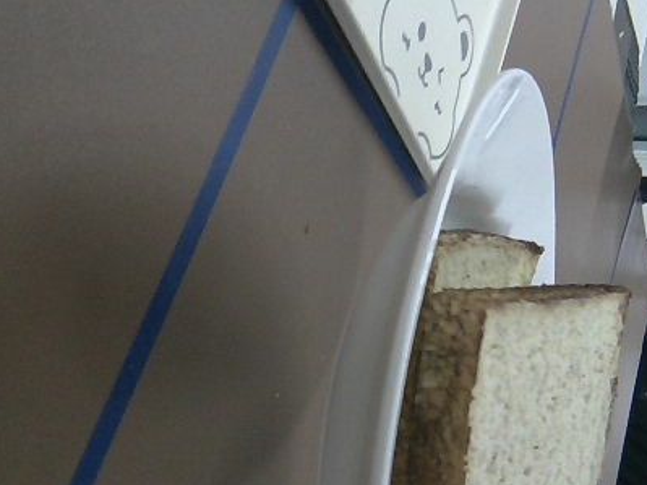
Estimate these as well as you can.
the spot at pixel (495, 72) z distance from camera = 47.9 centimetres
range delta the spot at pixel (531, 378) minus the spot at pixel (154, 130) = -5.1 centimetres
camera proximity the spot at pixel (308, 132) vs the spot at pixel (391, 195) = the spot at pixel (308, 132)
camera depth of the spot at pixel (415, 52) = 39.8 centimetres
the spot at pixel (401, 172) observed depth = 40.6 centimetres
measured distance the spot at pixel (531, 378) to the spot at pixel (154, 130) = 13.7 centimetres
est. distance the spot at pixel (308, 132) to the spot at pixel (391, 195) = 9.2 centimetres
